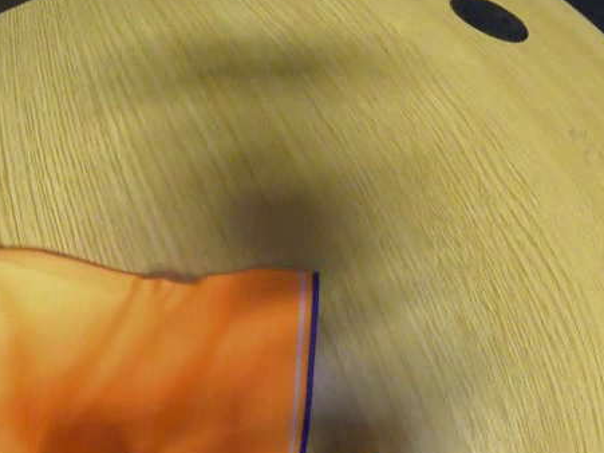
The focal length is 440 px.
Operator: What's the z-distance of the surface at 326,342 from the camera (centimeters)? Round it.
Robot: It's about 16 cm away.
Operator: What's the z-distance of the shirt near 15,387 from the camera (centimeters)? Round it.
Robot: It's about 13 cm away.
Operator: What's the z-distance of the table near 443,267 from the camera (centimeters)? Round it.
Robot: It's about 17 cm away.
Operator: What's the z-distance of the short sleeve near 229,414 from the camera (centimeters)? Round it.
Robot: It's about 14 cm away.
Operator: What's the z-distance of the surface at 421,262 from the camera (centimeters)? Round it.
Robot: It's about 17 cm away.
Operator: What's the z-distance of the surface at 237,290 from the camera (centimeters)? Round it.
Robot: It's about 16 cm away.
